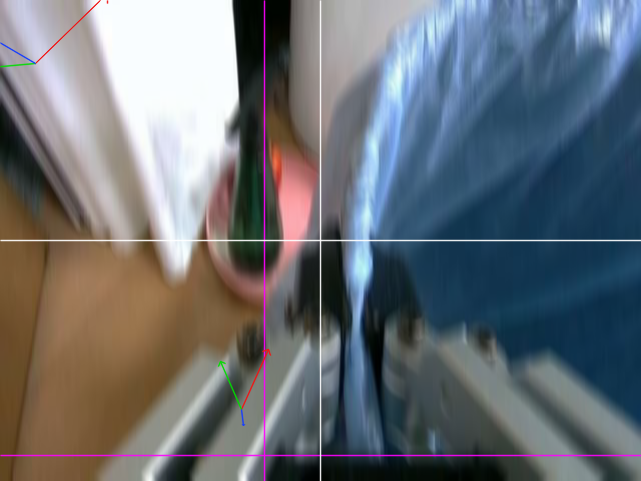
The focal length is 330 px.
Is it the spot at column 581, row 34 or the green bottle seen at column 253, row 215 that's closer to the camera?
The spot at column 581, row 34
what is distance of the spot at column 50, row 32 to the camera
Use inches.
11 in
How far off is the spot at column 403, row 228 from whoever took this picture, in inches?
9 in
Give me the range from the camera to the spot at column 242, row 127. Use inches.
13 in
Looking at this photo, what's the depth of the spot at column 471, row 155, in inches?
8 in
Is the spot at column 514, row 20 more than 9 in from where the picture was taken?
No
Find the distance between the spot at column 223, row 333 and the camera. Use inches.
17 in
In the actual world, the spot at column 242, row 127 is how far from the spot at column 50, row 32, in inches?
7 in
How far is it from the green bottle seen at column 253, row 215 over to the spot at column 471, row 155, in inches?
11 in
